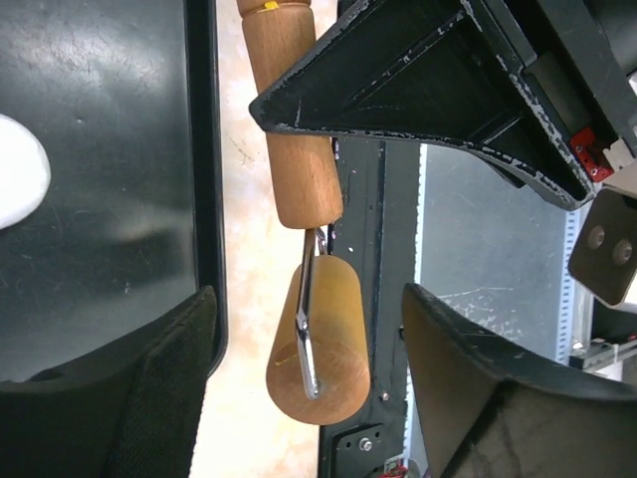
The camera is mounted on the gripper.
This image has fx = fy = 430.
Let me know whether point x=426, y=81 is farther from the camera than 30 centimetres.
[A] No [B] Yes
A
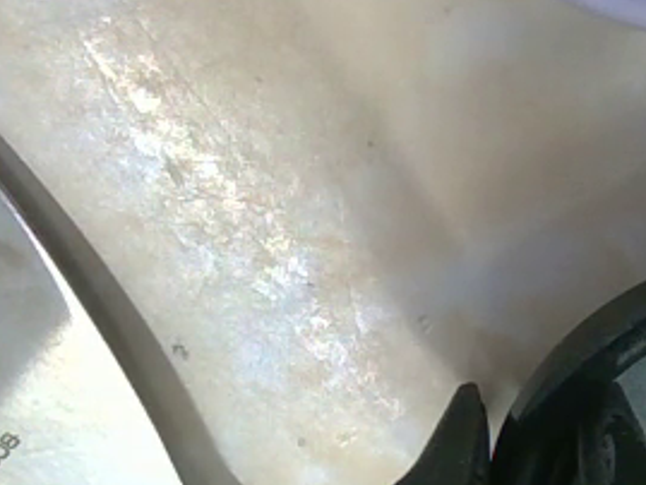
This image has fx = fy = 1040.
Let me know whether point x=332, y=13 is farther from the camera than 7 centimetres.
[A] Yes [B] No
A
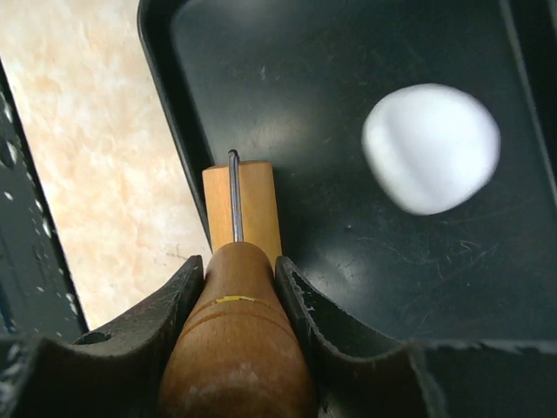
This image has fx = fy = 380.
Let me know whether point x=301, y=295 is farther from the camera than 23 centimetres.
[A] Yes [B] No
B
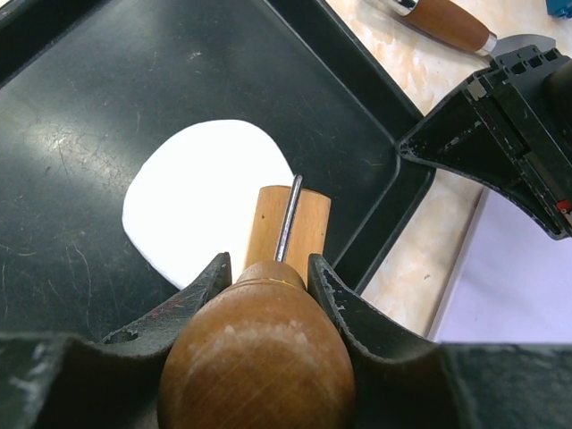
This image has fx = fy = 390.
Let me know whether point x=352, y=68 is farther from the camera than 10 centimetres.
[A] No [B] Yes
B
